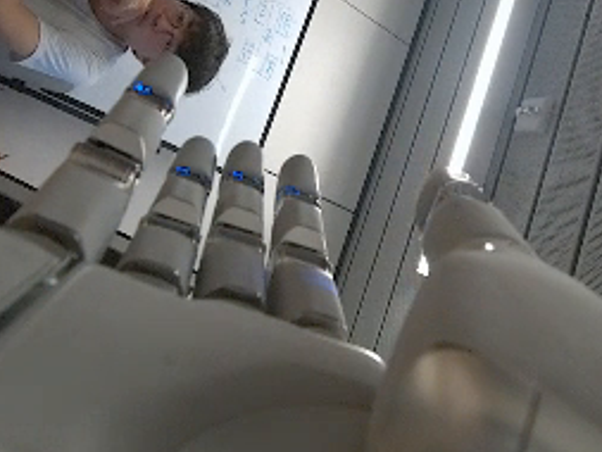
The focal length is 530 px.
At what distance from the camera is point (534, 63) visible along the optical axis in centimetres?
193.5

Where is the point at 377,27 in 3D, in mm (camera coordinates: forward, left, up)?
(2583, -393, 937)

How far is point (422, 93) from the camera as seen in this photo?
246.0 centimetres

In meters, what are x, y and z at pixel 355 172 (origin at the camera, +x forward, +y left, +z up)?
(2.623, -0.283, 0.256)

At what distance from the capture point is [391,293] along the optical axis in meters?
2.21

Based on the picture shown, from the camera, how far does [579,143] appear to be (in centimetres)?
164.8

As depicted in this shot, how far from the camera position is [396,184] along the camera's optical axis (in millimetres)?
2414

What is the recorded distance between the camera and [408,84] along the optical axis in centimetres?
260.0

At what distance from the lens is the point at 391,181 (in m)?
2.45

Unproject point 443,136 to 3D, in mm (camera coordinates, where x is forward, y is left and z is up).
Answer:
(2233, -628, 364)

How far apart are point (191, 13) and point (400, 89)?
1.56m

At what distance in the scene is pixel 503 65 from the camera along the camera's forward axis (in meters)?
1.97

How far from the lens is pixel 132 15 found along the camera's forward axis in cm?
122.4
